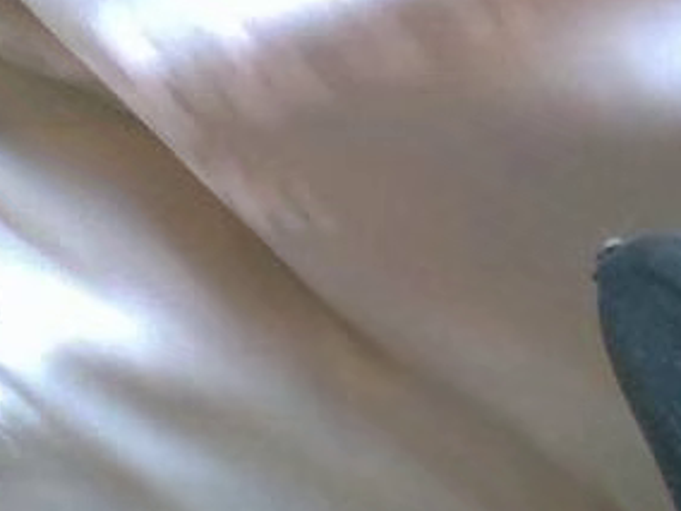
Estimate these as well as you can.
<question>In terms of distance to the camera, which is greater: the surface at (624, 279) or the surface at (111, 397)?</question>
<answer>the surface at (111, 397)</answer>
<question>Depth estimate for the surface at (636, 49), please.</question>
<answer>11.9 cm</answer>
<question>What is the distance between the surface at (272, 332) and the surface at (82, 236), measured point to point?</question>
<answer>4.7 cm</answer>
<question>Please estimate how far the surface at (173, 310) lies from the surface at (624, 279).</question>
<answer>13.1 cm</answer>
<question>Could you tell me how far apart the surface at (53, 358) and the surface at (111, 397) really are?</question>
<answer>1.6 cm</answer>
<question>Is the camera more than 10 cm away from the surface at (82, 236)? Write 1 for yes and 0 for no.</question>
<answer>1</answer>
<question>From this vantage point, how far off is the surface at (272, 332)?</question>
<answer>21.1 cm</answer>
